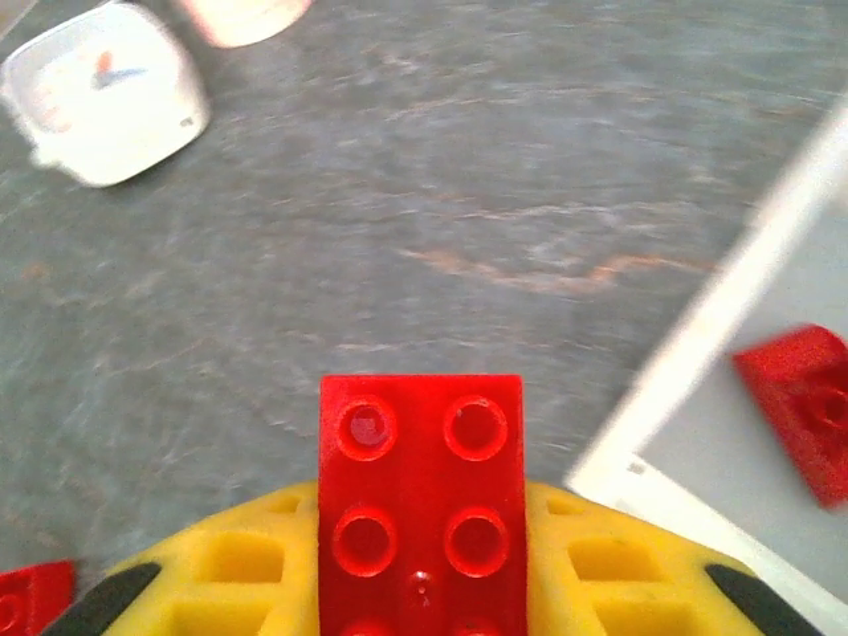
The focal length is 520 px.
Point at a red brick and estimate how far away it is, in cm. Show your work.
Position in the image: (422, 504)
Endpoints: (318, 505), (525, 505)
Apparent size = 525 − 318 = 207 px
True size ≈ 3.0 cm
Distance = focal length × true size / apparent size = 520 × 3.0 / 207 = 7.5 cm
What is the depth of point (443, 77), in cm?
28.9
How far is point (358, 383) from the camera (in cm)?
7.9
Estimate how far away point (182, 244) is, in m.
0.284
